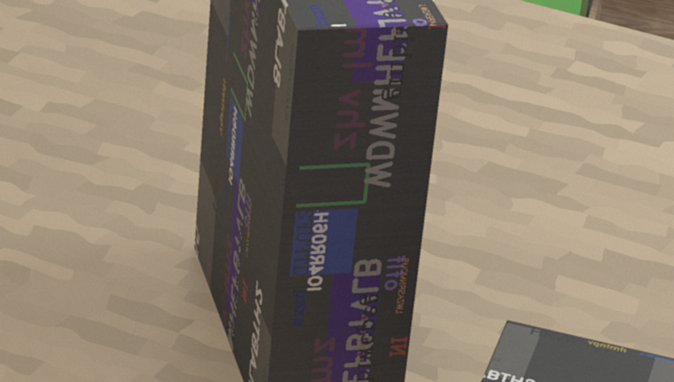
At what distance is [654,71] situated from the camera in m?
1.375

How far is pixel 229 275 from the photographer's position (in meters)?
1.084

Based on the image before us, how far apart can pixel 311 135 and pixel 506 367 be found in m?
0.126

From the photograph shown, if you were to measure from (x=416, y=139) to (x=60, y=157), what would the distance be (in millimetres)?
313

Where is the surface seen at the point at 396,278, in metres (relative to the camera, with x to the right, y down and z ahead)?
(0.026, 0.038, 1.006)

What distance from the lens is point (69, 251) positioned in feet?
3.774

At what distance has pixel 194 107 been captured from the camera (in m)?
1.288

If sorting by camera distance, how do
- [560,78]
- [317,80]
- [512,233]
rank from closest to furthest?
[317,80] → [512,233] → [560,78]

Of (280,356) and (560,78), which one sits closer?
(280,356)

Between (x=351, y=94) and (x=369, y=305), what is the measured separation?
0.348ft

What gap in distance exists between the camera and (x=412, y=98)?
96.1cm

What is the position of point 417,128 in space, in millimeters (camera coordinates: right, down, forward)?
(34, -26, 969)

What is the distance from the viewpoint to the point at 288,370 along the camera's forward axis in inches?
40.05

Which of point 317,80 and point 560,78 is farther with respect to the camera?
point 560,78

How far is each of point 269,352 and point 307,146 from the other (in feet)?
0.340

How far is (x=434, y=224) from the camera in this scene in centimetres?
120.3

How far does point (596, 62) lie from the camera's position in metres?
1.378

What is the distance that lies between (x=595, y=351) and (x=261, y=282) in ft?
0.491

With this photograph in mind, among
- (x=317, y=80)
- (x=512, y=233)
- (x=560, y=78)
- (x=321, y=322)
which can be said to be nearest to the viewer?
(x=317, y=80)

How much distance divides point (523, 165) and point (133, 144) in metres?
0.211

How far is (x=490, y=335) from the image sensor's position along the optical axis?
1.118 meters

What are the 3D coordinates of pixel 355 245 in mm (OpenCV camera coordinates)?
(8, 23, 992)
